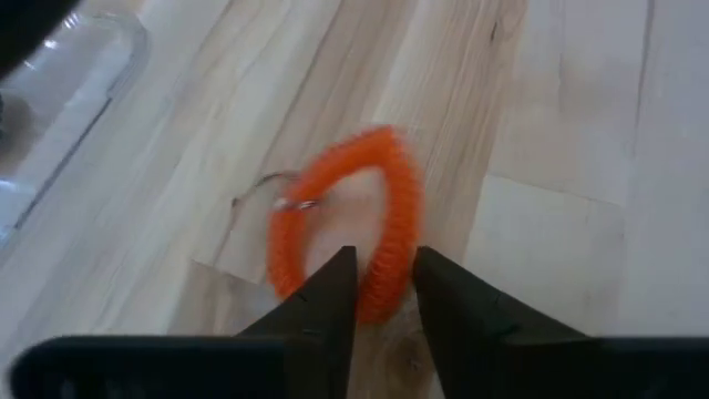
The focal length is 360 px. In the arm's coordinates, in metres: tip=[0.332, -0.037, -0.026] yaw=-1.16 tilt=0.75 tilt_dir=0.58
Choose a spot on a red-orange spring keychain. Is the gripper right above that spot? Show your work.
Red-orange spring keychain: pixel (355, 223)
Going straight down, the gripper lands at: (390, 265)
Gap right in the image ≈ -0.008 m
Gap up in the image ≈ 0.009 m
Image right, in the arm's axes = (cos(yaw), sin(yaw)) = (cos(-1.16), sin(-1.16)) = (0.399, -0.917)
Image up, in the arm's axes = (-sin(yaw), cos(yaw)) = (0.917, 0.399)
Move = gap right · image right + gap up · image up = -0.008 · (0.399, -0.917) + 0.009 · (0.917, 0.399) = (0.005, 0.011) m
New position = tip + move = (0.332, -0.037) + (0.005, 0.011) = (0.337, -0.026) m
Length of the move = √(0.005² + 0.011²) = 0.012 m
Lined up (within 0.02 m)? 0.012 < 0.02, so yes
